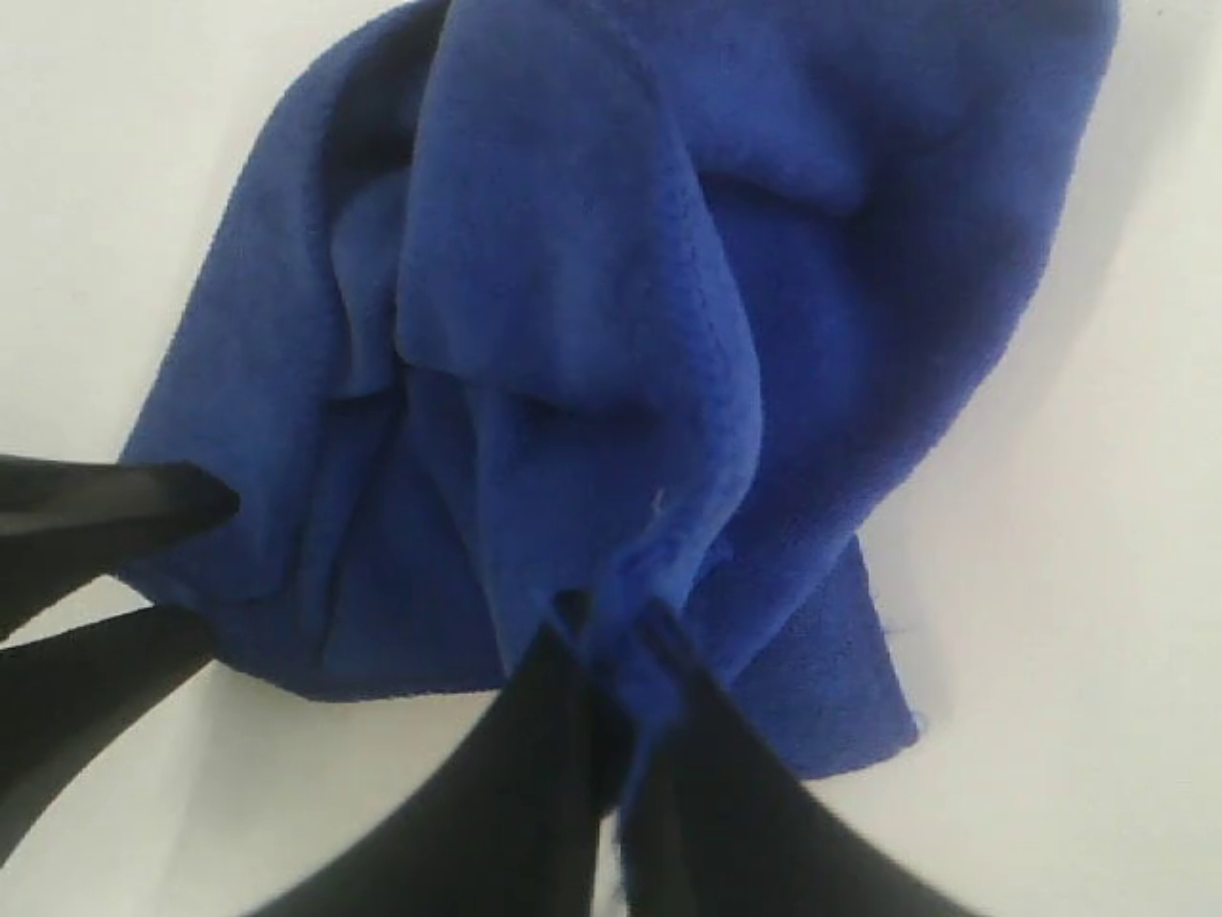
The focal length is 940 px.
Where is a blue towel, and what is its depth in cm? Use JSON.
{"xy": [558, 319], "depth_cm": 18.6}
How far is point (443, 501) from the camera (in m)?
0.236
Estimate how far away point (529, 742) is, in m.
0.082
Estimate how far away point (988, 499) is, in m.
0.224
